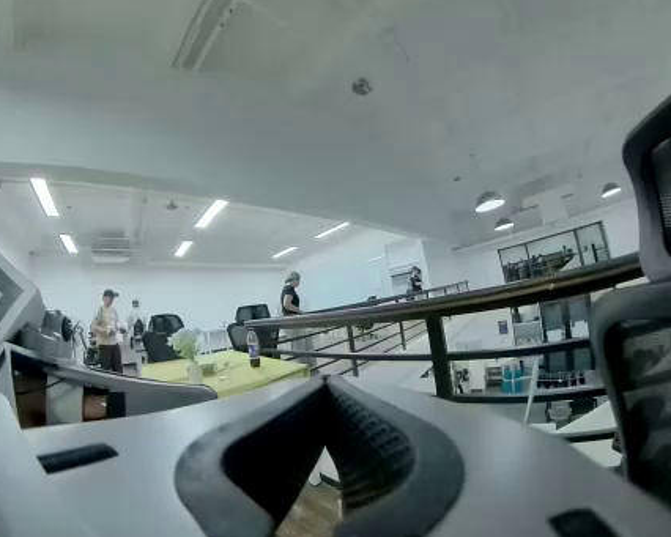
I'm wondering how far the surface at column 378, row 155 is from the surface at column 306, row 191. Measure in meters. 1.65 m
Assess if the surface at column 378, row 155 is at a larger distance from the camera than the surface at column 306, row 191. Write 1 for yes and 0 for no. 1
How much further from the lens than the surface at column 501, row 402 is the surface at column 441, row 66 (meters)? 1.50 m
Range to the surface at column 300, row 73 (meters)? 2.17 m
